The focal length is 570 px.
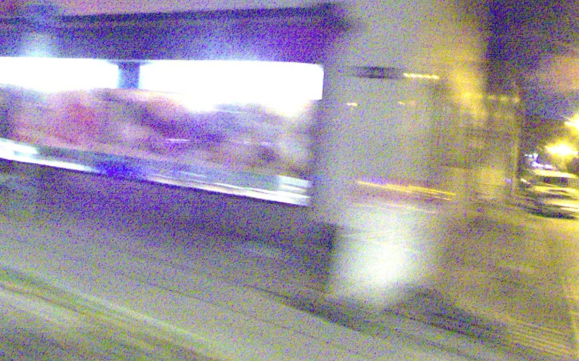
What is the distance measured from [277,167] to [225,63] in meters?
2.10

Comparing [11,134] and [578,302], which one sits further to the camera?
[11,134]

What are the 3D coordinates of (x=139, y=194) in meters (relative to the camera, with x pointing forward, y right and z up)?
(10.43, -2.80, -0.27)

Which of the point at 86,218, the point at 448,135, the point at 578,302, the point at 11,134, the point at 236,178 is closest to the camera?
the point at 86,218

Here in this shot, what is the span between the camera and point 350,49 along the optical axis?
9.44 meters

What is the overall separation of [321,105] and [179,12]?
297 cm

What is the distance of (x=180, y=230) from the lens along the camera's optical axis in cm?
870

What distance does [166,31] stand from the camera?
10.1 metres

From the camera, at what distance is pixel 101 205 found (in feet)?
31.3

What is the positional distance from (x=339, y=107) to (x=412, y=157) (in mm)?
1339

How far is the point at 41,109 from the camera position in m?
11.3

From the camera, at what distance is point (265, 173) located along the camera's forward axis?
9.58 meters

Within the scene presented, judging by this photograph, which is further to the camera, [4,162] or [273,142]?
[4,162]

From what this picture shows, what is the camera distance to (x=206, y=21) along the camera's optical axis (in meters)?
9.44

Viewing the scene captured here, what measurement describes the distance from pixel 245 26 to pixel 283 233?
11.0 ft

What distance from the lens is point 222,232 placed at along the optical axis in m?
9.09

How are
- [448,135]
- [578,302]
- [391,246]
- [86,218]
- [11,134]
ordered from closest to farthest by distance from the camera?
[391,246] → [86,218] → [578,302] → [11,134] → [448,135]

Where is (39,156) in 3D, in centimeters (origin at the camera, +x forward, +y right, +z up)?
(1162, -538, 46)

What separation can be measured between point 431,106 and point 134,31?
5569mm

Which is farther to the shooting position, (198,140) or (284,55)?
(198,140)

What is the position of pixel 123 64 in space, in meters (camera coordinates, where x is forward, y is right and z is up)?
(11.07, -3.34, 2.27)

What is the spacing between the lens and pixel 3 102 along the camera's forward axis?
1173cm

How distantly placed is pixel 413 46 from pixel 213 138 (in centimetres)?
354
